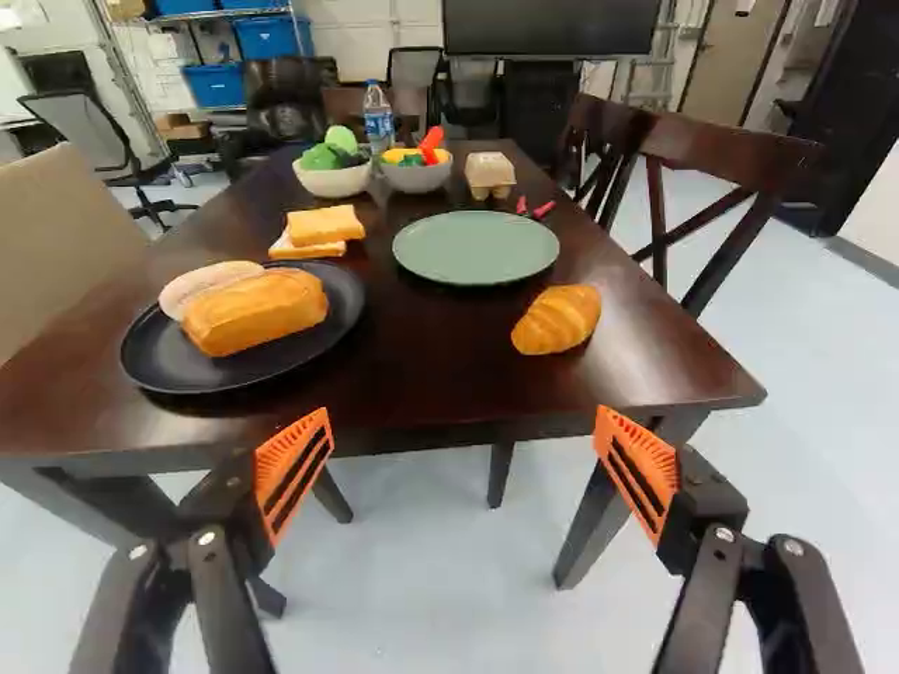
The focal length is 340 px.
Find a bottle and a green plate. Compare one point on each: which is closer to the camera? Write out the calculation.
Bottle: at (379, 118), depth ≈ 74.7 cm
Green plate: at (474, 252), depth ≈ 52.1 cm
Depths: 52.1 < 74.7
Closer: green plate
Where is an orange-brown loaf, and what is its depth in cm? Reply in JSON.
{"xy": [256, 313], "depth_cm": 32.9}
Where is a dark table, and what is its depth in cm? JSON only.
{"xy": [422, 372], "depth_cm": 33.1}
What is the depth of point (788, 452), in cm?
108.0
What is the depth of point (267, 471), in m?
0.129
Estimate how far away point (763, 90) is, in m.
3.349
